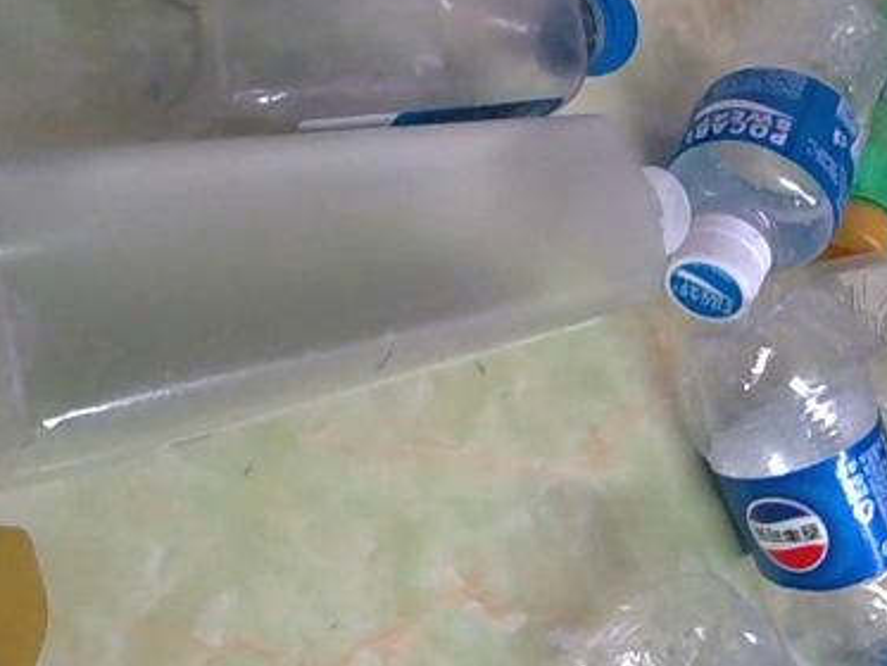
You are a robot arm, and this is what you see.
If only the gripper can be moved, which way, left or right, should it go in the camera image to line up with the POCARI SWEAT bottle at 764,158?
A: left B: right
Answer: B
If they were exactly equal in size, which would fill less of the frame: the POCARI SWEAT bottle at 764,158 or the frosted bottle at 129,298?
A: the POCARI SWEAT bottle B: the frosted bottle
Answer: A
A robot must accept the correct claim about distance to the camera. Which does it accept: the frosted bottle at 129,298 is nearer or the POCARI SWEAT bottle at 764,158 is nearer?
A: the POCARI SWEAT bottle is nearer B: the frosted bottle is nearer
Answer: B
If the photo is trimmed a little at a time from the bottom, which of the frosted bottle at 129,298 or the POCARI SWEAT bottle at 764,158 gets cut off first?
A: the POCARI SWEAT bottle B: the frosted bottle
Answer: B
